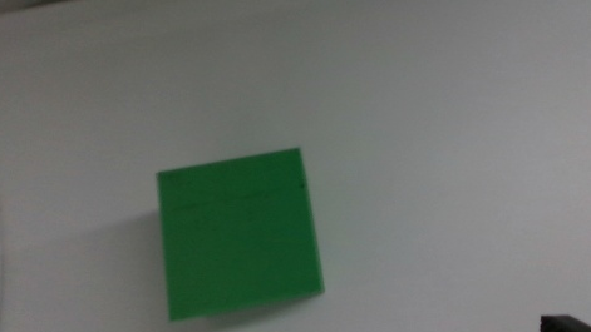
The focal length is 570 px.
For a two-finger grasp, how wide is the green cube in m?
Just about 0.053m.
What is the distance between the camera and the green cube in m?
Close to 0.199m.
